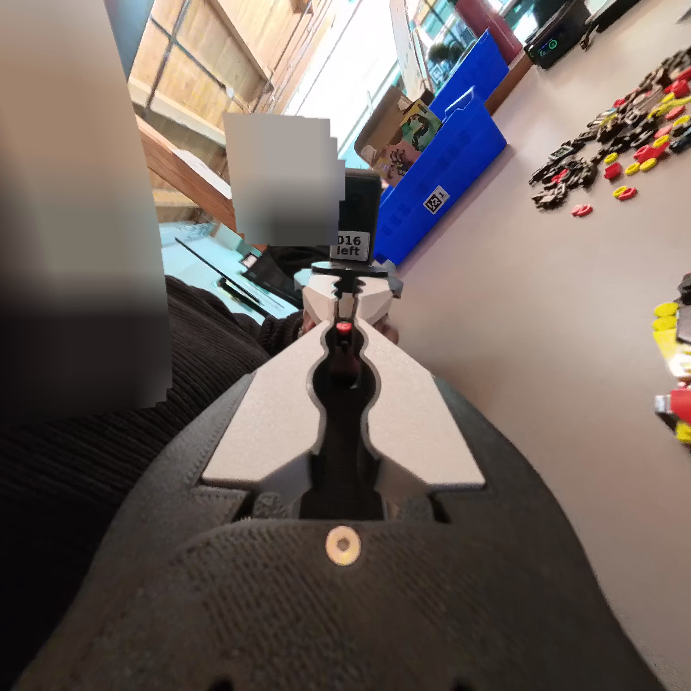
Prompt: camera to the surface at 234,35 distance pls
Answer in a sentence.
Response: The surface at 234,35 appears at a camera distance of 380.1 cm.

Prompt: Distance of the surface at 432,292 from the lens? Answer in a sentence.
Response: The range from the camera to the surface at 432,292 is 37.9 cm.

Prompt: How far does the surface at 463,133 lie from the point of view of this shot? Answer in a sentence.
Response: From the viewpoint of this photo, the surface at 463,133 is 47.1 cm away.

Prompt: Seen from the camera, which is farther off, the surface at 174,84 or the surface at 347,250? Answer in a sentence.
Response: Of the surface at 174,84 and the surface at 347,250, the one farther from the camera is the surface at 174,84.

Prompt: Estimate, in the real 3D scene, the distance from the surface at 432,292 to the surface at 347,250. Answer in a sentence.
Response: Measured in 3D, the distance from the surface at 432,292 to the surface at 347,250 is 14.4 cm.

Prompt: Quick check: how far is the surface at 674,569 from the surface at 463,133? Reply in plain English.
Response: Straight-line distance, the surface at 674,569 to the surface at 463,133: 56.9 cm.

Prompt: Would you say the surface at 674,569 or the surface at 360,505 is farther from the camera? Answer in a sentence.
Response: Comparing the surface at 360,505 and the surface at 674,569, the more distant object is the surface at 360,505.

